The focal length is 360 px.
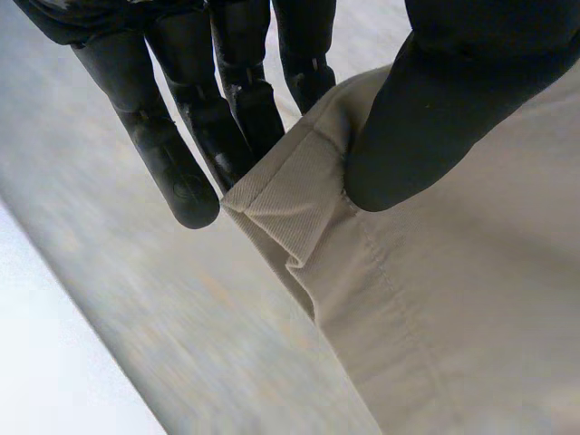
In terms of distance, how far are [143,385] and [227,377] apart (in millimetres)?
167

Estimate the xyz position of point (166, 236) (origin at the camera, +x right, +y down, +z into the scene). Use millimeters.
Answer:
(-249, 33, 710)

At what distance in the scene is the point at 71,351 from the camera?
688 mm

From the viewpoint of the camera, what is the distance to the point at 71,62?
37.23 inches

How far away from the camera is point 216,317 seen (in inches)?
24.86

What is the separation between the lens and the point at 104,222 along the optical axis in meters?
0.767

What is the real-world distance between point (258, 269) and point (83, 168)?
521 mm

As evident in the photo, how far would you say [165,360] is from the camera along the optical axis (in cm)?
64.0

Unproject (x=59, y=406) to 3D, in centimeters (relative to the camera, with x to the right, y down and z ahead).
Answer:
(-42.1, 33.8, 64.1)

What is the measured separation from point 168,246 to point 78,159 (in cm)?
36.7

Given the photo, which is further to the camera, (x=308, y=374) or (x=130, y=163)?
(x=130, y=163)

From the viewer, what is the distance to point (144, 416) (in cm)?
62.6

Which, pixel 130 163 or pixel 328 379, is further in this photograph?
pixel 130 163

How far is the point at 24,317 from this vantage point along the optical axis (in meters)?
0.715

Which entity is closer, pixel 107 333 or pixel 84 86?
pixel 107 333

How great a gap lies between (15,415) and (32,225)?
16.33 inches

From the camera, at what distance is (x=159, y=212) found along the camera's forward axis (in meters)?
0.731

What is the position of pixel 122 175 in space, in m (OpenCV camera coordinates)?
(-0.374, -0.101, 0.789)

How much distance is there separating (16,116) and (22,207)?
0.902ft

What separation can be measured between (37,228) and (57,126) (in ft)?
0.889

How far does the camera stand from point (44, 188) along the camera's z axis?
858 mm
